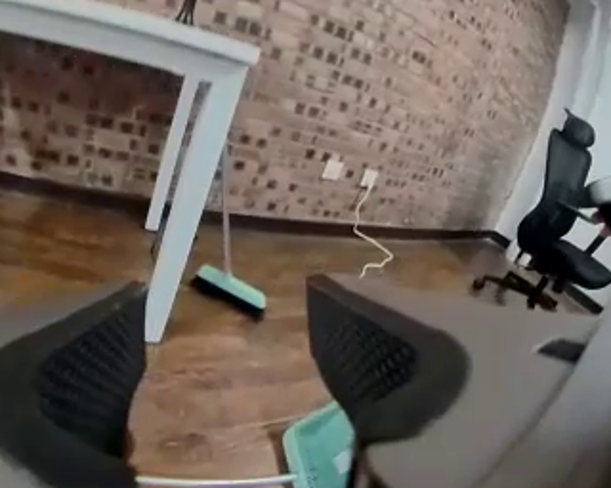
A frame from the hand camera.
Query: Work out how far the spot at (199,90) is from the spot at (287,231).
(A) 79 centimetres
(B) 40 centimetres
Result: (A) 79 centimetres
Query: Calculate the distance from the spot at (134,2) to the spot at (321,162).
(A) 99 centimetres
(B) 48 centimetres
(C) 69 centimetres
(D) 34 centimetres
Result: (A) 99 centimetres
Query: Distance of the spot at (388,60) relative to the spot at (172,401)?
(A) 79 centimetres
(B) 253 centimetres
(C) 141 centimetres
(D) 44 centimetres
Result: (C) 141 centimetres
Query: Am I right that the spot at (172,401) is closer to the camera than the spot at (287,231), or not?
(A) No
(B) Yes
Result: (B) Yes
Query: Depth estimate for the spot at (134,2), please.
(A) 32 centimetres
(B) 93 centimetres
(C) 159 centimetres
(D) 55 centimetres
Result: (D) 55 centimetres
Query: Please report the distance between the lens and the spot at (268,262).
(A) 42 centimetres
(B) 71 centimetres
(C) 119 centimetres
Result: (C) 119 centimetres
